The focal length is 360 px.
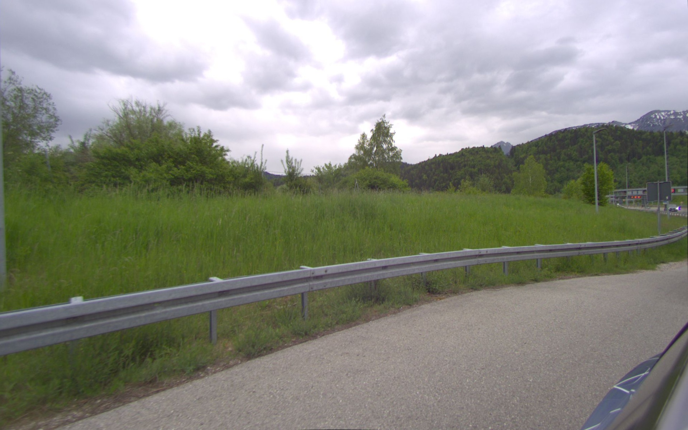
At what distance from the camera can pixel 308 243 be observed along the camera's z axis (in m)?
8.14

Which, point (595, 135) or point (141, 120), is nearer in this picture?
point (141, 120)

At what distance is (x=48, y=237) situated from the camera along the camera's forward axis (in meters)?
5.44

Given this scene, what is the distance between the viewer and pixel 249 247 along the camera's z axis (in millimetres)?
7170

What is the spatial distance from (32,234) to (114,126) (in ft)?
27.3

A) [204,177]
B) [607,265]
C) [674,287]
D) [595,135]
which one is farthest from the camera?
[595,135]

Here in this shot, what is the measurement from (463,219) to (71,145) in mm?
15052

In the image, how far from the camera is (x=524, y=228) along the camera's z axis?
13341 mm

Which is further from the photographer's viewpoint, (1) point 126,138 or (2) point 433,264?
(1) point 126,138

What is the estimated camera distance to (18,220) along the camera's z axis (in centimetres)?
571

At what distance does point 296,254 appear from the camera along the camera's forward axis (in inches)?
302

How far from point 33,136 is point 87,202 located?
6.59 m

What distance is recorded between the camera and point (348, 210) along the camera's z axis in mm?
10352

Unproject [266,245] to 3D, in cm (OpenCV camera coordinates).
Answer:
(-153, 70, 747)

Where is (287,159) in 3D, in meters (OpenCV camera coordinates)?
(-2.49, -2.40, 17.20)

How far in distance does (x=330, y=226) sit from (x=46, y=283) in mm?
5740

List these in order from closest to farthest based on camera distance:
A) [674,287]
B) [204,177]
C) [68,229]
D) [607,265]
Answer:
[68,229], [674,287], [607,265], [204,177]

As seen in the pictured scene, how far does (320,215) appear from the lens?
1025 cm

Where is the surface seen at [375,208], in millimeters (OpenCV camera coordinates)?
(1121, -68, 11089)

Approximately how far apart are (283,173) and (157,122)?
574 cm

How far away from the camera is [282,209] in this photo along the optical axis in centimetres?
988

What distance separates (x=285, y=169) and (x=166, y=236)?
10587mm
